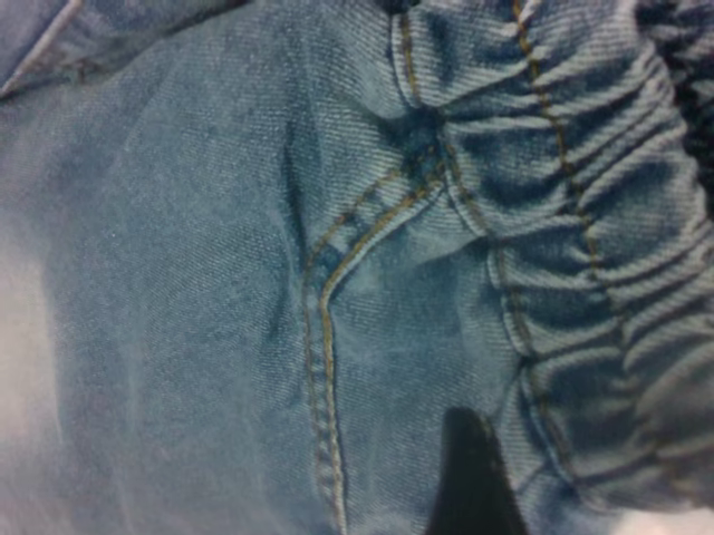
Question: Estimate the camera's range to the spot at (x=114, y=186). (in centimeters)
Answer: Roughly 22.6 cm.

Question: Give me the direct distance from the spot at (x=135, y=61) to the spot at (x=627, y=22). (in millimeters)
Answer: roughly 146 mm

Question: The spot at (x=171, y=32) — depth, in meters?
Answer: 0.192 m.

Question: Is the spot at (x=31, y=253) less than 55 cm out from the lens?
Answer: yes

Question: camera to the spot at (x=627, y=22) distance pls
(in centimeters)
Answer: The camera is 11.3 cm from the spot at (x=627, y=22).

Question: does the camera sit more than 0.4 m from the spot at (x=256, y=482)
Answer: no

